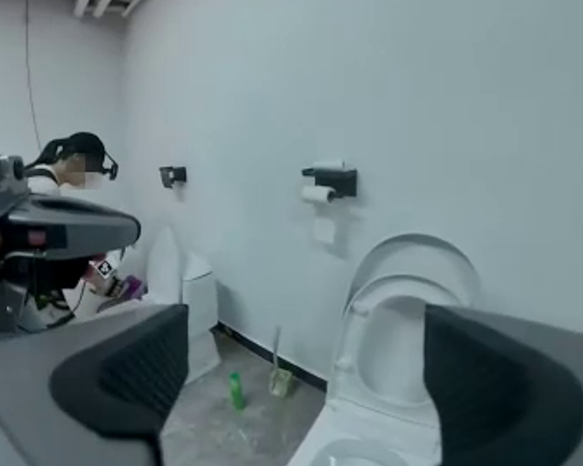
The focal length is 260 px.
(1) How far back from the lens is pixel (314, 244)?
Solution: Roughly 105.8 cm
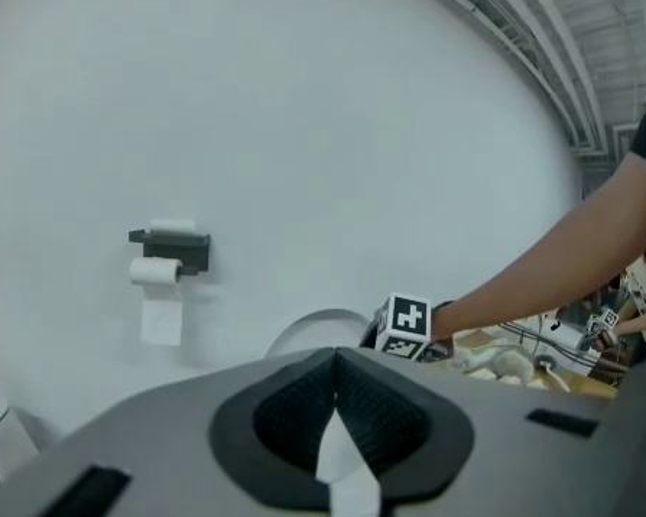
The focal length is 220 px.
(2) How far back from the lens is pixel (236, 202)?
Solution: Roughly 52.6 cm
